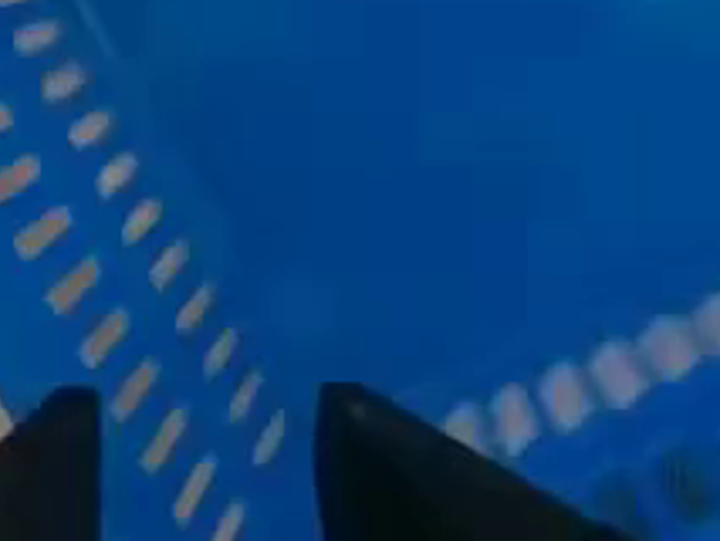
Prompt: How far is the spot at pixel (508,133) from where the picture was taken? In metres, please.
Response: 0.164 metres.

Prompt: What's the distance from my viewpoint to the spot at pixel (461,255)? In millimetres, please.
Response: 168 millimetres.

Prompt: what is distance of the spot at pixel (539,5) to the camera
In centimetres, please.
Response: 15.9 centimetres.

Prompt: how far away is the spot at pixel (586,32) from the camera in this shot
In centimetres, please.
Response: 16.1 centimetres.

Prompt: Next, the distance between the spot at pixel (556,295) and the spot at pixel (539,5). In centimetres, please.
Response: 4.2 centimetres.

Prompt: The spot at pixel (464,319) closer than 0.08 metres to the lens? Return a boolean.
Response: False

